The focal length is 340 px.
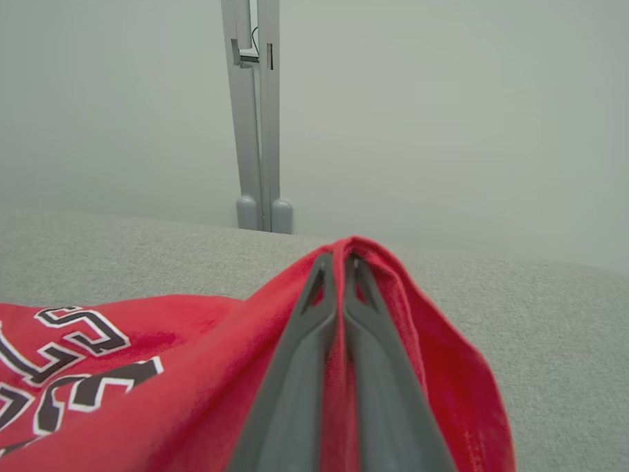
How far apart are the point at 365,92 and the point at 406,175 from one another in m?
0.157

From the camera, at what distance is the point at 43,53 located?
0.533 metres

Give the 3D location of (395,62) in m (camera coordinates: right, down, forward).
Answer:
(0.117, -0.247, 0.481)

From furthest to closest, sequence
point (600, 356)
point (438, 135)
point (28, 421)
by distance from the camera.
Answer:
1. point (438, 135)
2. point (600, 356)
3. point (28, 421)

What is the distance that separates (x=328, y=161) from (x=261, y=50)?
19.6cm

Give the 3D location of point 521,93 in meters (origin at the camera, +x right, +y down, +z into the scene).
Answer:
(0.303, -0.208, 0.483)

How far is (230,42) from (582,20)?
1.568 ft

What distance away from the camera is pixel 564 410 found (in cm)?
22.0

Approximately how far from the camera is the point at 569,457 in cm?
19.7

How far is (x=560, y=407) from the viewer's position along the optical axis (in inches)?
8.75

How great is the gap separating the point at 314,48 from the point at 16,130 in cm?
56.7

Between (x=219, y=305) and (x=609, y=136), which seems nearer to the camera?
(x=219, y=305)

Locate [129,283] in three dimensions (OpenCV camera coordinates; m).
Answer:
(-0.151, 0.039, 0.284)

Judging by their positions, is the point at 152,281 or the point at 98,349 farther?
the point at 152,281

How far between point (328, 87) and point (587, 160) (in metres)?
0.432

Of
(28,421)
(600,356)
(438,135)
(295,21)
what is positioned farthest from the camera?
(438,135)

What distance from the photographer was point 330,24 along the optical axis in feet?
1.525

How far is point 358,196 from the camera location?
2.032 ft

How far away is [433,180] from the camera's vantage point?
0.582m

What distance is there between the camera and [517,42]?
17.59 inches

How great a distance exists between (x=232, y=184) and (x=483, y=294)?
474 millimetres

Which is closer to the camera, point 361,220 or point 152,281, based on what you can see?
point 152,281

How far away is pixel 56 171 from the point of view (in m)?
0.665
